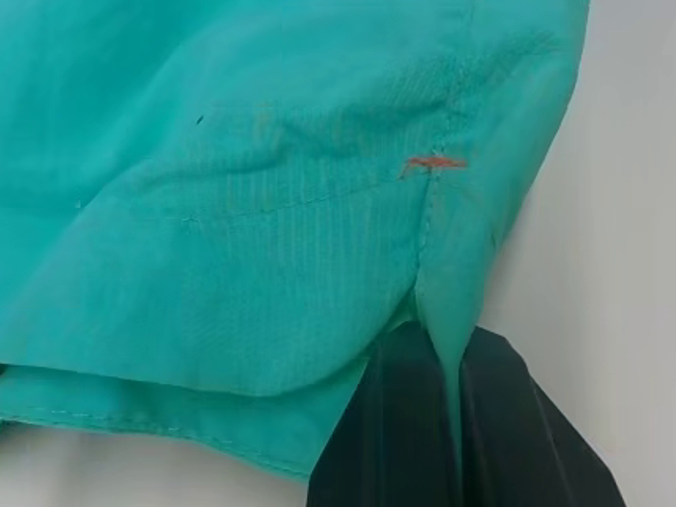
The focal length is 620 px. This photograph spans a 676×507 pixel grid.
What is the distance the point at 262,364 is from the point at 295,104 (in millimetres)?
45

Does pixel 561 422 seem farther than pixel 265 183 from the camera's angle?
No

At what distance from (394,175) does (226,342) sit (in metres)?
0.04

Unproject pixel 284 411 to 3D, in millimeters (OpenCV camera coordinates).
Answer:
(-8, 25, 98)

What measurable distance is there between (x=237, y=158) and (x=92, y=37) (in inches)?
2.51

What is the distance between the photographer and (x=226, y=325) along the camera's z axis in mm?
101

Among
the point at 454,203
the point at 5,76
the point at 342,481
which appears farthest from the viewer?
the point at 5,76

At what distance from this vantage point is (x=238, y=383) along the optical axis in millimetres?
97

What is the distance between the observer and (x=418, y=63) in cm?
11.1

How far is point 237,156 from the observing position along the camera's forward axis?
0.358 ft

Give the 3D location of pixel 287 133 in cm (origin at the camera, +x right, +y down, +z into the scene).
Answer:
(-0.8, -2.0, 10.8)

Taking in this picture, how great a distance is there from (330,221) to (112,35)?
0.08 m

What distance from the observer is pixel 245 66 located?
0.12 metres

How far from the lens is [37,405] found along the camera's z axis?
106 millimetres

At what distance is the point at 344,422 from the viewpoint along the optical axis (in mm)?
70

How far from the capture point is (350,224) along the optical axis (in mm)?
101

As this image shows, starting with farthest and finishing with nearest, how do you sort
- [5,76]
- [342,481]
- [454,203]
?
[5,76]
[454,203]
[342,481]

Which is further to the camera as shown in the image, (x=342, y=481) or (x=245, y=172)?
(x=245, y=172)

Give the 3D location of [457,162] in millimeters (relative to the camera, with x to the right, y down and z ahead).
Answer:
(20, -15, 103)

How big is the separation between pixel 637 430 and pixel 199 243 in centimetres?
8.9

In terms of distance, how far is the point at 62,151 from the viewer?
0.14 metres

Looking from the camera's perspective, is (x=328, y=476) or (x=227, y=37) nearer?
(x=328, y=476)
